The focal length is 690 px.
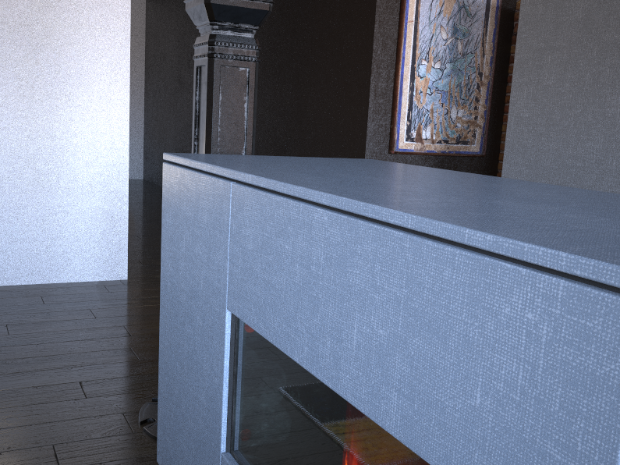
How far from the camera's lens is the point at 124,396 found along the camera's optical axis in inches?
90.0

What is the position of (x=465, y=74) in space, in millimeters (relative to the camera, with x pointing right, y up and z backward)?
(1029, 1047, -4636)

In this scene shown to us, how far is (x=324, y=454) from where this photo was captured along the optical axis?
1024 millimetres

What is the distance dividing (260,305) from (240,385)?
0.23 metres

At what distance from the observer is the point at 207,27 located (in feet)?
6.38

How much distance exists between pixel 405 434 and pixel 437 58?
4.01m

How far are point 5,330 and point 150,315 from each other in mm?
638

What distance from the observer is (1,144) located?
348 cm

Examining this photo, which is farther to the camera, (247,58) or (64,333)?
(64,333)

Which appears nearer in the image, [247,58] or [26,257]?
[247,58]

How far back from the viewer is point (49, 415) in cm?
211

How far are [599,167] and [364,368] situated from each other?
283 centimetres

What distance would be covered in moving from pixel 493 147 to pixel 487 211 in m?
4.24

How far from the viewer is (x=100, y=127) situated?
145 inches

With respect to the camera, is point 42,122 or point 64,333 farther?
point 42,122

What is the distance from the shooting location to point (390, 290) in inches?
32.5

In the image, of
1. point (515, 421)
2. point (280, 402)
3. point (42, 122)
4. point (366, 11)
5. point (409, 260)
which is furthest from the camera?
point (366, 11)

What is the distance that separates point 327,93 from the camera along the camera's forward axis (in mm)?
4879

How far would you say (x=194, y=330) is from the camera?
1.52 meters

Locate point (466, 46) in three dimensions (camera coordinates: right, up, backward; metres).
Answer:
(1.03, 1.22, -4.61)

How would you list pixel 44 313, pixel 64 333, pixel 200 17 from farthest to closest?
pixel 44 313
pixel 64 333
pixel 200 17

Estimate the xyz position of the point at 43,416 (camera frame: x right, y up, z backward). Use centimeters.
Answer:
(-82, -57, -210)

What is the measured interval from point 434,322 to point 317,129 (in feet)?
14.3
